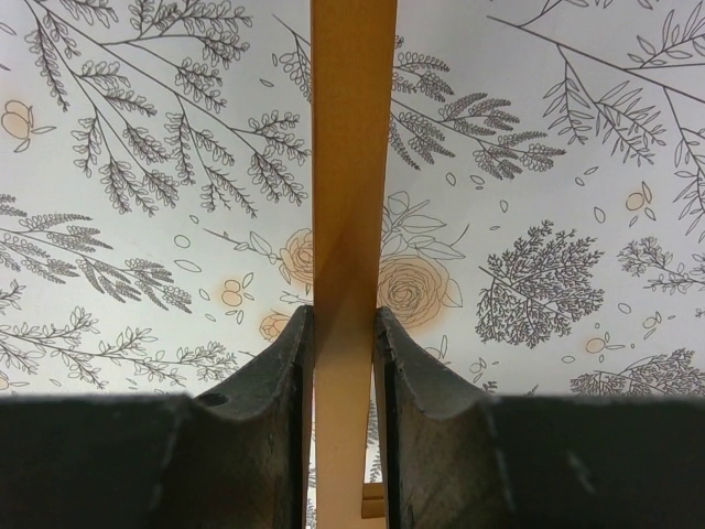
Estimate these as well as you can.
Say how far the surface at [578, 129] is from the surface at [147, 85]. Roughly 15.5 cm in a straight line.
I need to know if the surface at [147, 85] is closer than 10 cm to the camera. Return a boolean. false
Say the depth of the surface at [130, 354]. 20.4 cm from the camera.
